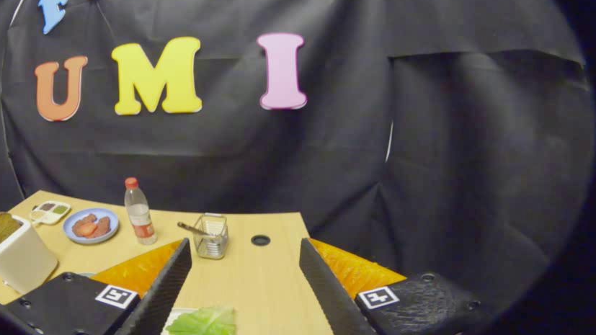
| extra depth of point (218, 167) over point (432, 52) | 0.26 m |
| lens-to-point (192, 23) distance | 0.61 m |
| point (142, 173) observed depth | 0.76 m |
| sensor-to-point (362, 248) distance | 1.06 m |
| camera-to-point (342, 86) distance | 0.82 m |
